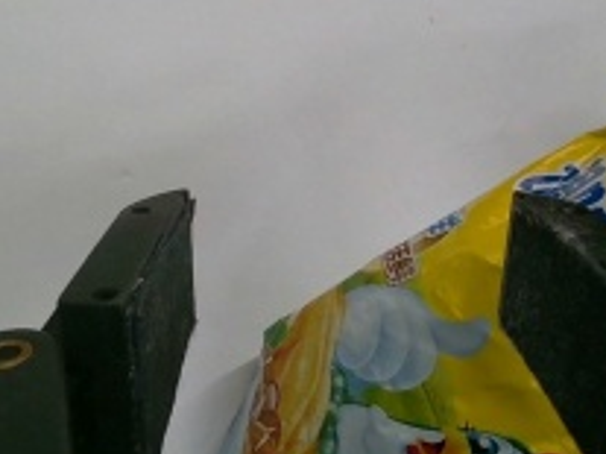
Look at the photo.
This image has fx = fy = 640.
The point at (510, 13) vs the point at (89, 265): is the first one farther from the camera? -> Yes.
distance camera the pouch at pixel (478, 388)
I need it in centimeters. -> 13.6cm.
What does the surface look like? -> Plain, whitish-grey surface
how far the point at (112, 364) from the pouch at pixel (478, 388)
I need it in centimeters. -> 9.0cm.
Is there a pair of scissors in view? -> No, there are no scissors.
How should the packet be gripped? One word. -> Gently
